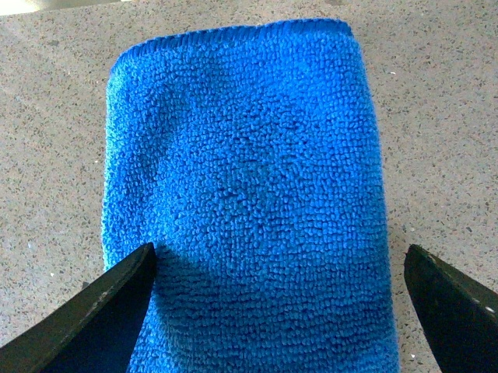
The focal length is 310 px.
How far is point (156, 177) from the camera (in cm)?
10.1
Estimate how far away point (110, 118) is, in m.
0.107
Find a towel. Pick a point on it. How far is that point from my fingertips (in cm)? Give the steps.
Where the fingertips would meet: pixel (276, 256), depth ≈ 10.2 cm
Towel: pixel (242, 155), depth ≈ 9.5 cm
Forward = object depth - fingertip depth = 9.5 - 10.2 = -0.7 cm
Right of the fingertips ≈ -1.1 cm
Down from the fingertips ≈ -3.2 cm
Total distance = √(forward² + right² + down²) = √((-0.7)² + (-1.1)² + (-3.2)²) = 3.5 cm
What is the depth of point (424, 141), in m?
0.240
